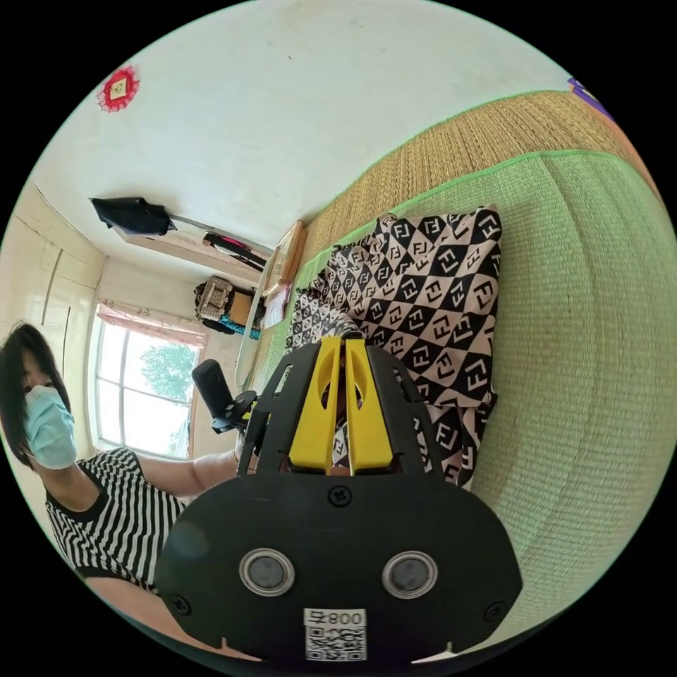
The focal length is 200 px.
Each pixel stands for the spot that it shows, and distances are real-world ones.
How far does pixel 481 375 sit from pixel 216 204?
4.572 ft

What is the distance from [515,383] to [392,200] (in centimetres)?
49.2

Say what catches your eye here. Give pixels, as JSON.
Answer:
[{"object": "window", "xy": [144, 395]}, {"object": "woven mat", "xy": [586, 338]}]

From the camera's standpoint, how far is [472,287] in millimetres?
202

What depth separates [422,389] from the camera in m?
0.248

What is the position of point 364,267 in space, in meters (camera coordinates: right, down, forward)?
(0.057, -0.184, 0.441)

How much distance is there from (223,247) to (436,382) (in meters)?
1.606

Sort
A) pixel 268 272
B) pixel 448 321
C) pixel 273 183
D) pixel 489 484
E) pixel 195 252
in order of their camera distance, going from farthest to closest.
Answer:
pixel 195 252
pixel 268 272
pixel 273 183
pixel 448 321
pixel 489 484

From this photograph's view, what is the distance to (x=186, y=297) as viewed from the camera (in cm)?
261.3

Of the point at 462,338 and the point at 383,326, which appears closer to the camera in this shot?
the point at 462,338

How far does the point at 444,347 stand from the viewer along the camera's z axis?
236 mm

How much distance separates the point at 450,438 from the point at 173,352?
4.020m

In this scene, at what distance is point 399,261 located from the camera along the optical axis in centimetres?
35.7

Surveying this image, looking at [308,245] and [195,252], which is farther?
[195,252]

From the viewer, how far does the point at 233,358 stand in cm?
320.9

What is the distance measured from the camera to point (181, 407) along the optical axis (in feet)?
9.549

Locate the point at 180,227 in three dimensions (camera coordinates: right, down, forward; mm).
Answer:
(-1280, -940, 1085)

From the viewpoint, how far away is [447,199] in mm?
280
